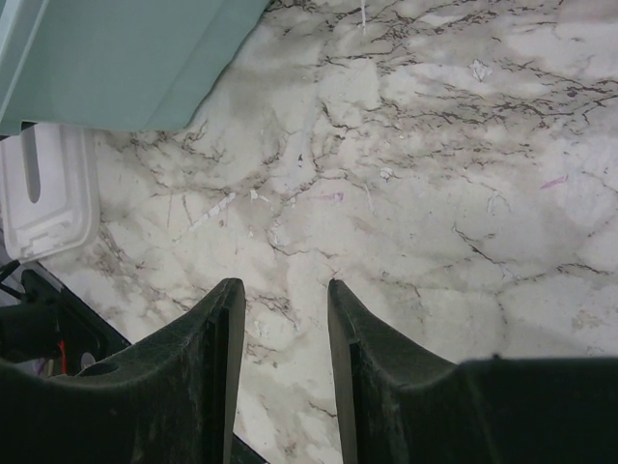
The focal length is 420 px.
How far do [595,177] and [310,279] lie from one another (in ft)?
0.522

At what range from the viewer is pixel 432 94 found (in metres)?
0.221

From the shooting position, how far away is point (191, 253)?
33.5 centimetres

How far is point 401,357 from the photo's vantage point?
79 mm

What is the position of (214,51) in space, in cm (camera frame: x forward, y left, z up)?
(28.1, 6.4, 12.1)

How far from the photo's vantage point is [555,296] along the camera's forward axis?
190mm

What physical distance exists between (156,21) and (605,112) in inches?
8.96

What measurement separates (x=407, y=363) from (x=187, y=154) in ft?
0.981

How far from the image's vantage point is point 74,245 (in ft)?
1.424

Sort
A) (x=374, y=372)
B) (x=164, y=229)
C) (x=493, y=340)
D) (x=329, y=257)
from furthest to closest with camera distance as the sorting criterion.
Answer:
(x=164, y=229) > (x=329, y=257) > (x=493, y=340) > (x=374, y=372)

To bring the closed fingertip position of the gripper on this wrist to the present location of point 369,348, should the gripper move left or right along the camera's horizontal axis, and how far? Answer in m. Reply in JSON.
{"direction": "right", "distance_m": 0.021}

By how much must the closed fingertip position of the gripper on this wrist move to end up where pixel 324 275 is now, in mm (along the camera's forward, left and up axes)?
(113, -18, -7)

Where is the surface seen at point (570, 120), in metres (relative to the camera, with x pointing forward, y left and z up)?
(0.186, -0.115, 0.049)

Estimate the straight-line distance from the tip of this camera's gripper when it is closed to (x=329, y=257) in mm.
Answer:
112

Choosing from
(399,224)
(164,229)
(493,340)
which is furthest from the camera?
(164,229)

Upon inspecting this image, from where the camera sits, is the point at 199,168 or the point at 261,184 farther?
the point at 199,168

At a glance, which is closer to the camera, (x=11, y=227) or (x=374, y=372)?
(x=374, y=372)

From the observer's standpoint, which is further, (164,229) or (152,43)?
(164,229)

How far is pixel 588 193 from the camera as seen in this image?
18.2 cm

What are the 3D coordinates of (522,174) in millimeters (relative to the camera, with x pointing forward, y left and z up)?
(197, -100, 27)

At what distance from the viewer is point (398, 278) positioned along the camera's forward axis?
233 mm

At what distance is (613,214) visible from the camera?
6.97 inches

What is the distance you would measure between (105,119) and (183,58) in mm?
64

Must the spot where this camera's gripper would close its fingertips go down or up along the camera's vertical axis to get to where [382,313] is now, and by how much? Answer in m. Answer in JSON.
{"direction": "down", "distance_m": 0.027}

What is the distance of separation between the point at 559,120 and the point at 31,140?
1.693ft

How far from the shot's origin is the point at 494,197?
204 millimetres

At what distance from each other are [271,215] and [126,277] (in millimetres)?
190
